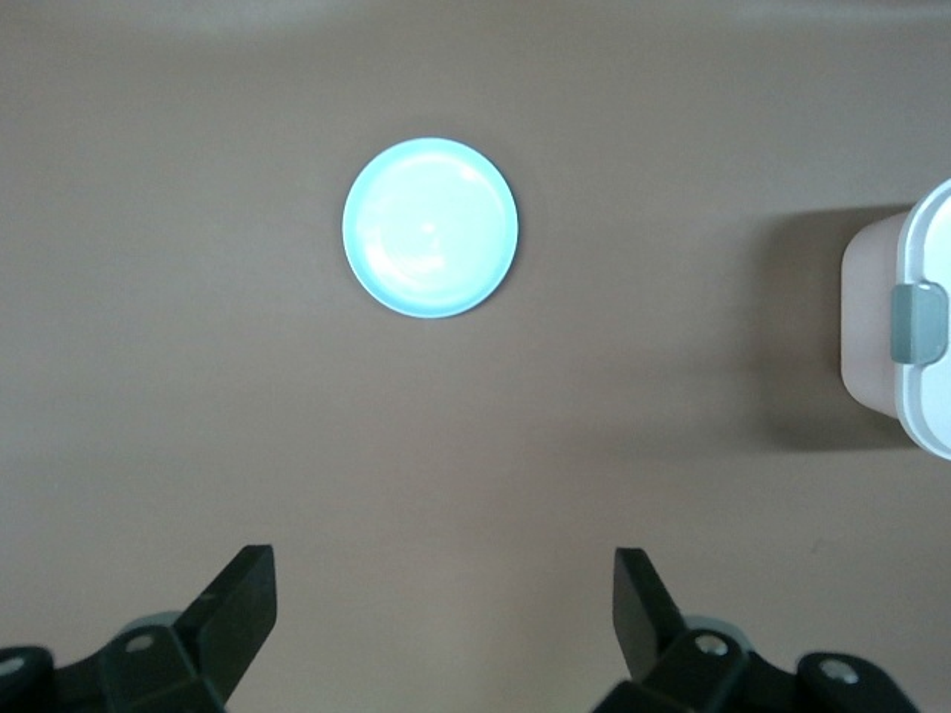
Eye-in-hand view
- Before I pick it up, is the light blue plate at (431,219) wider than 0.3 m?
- Nope
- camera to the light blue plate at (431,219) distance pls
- Approximately 0.616 m.
